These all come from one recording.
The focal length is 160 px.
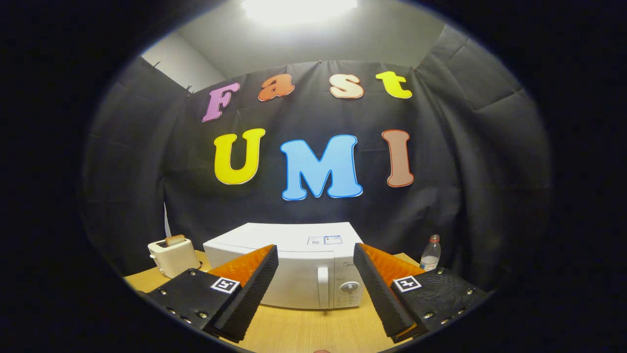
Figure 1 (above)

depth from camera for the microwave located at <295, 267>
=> It's roughly 26.7 centimetres from the lens.
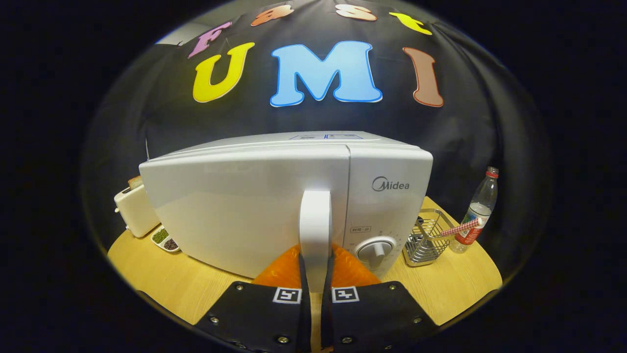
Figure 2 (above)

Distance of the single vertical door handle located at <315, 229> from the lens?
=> Depth: 10.1 centimetres.
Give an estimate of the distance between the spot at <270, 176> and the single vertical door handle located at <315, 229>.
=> That's roughly 5.2 centimetres.
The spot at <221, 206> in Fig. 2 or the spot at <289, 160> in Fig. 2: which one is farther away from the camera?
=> The spot at <221, 206> in Fig. 2 is the farther one.
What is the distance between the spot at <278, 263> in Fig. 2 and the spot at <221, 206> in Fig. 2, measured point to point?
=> The distance is about 7.6 centimetres.
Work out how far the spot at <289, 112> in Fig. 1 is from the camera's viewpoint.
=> Looks like 70.3 centimetres.
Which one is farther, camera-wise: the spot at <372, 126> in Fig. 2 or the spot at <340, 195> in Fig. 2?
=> Probably the spot at <372, 126> in Fig. 2.
